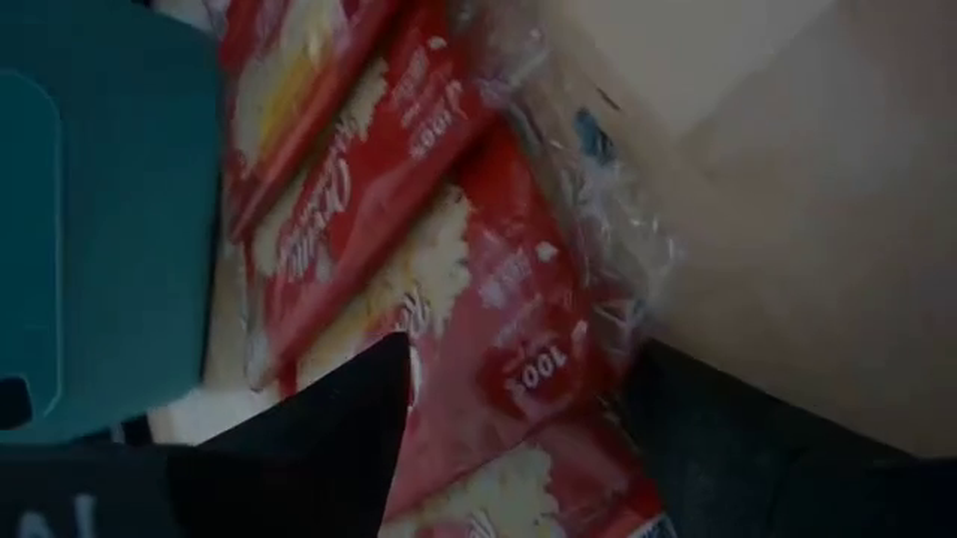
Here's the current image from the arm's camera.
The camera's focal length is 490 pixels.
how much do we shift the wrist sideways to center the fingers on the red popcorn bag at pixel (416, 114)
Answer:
3 centimeters left to line up with the red popcorn bag at pixel (416, 114).
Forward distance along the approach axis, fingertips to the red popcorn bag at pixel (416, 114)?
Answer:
Roughly 4 centimeters ahead of the tips.
